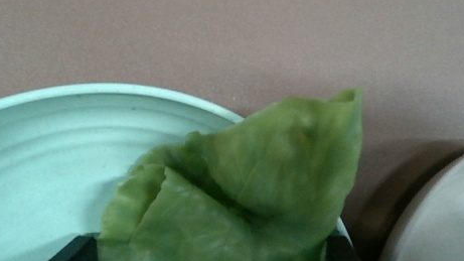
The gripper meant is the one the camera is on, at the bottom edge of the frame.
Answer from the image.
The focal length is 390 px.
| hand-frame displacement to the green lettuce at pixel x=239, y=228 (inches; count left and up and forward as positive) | -0.4, 0.8, -0.9 |
